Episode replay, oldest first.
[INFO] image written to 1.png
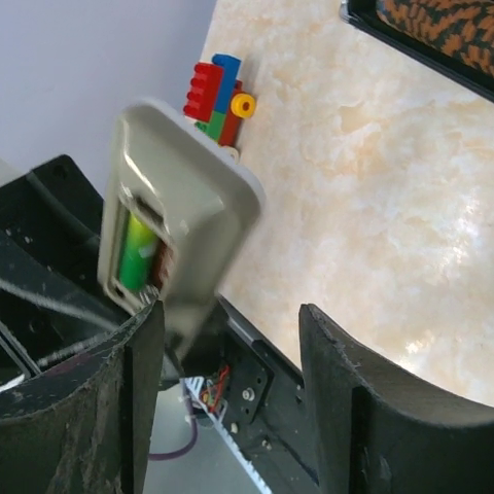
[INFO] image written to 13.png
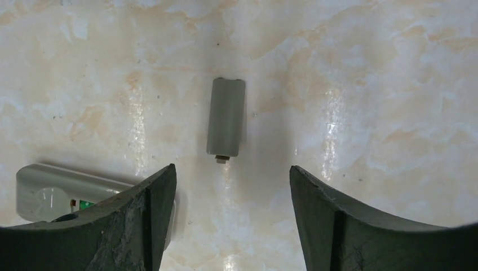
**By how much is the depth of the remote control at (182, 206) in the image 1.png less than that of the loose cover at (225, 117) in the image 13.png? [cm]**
6.3 cm.

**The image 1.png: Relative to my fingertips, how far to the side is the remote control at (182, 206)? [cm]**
1.2 cm to the left.

